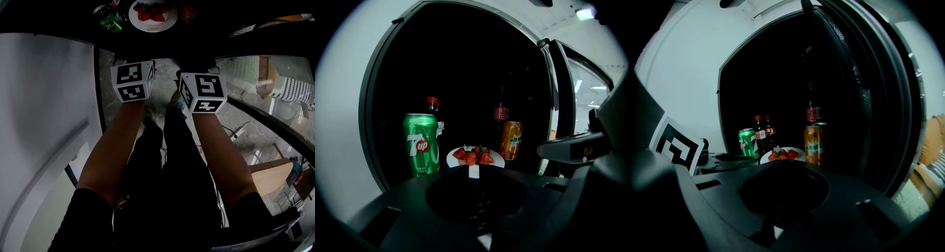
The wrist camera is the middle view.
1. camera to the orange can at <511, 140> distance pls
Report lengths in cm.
18.6 centimetres
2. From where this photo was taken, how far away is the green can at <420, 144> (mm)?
93 millimetres
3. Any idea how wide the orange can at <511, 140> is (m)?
0.054 metres
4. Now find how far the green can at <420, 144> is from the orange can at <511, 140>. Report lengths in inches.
8.0 inches
